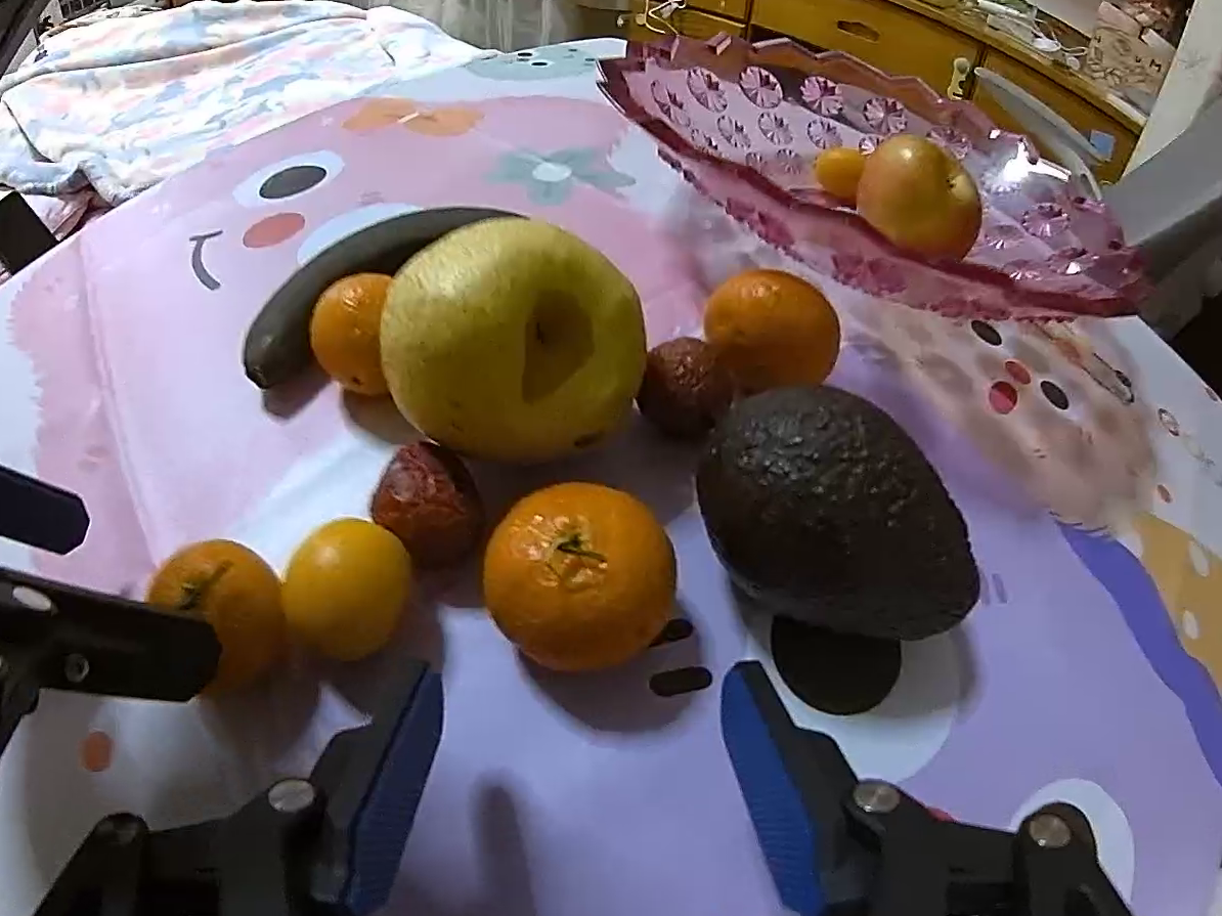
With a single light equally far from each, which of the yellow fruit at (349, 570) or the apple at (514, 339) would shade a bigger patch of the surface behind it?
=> The apple.
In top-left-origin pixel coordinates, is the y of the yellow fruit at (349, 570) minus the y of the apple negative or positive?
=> Positive.
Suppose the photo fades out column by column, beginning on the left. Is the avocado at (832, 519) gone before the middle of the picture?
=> No.
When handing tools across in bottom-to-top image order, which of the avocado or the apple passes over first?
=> The avocado.
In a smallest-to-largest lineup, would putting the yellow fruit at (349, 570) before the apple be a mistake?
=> No.
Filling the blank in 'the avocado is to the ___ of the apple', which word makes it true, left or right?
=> Right.
